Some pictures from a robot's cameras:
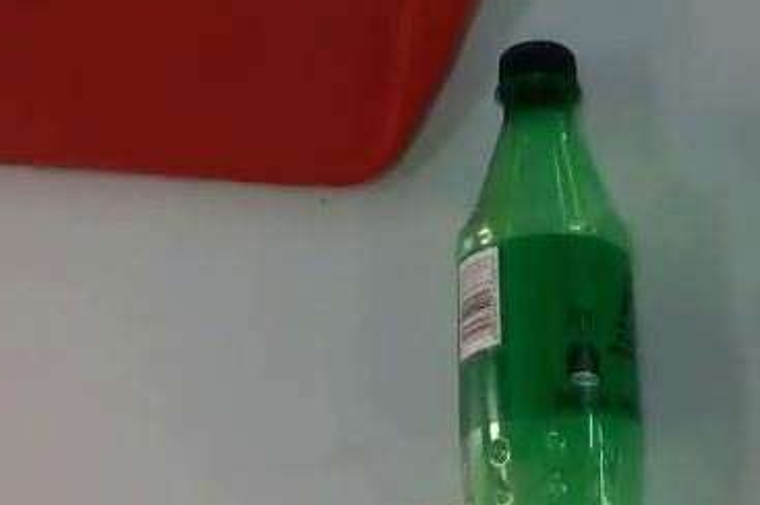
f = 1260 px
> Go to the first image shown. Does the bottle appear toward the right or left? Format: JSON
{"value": "right"}
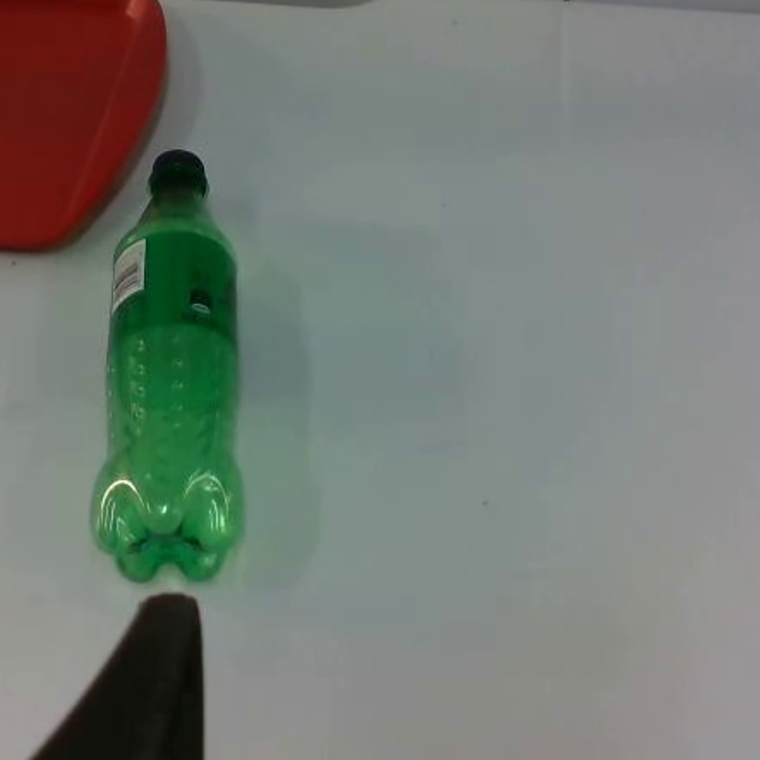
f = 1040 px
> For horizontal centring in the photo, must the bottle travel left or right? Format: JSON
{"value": "right"}
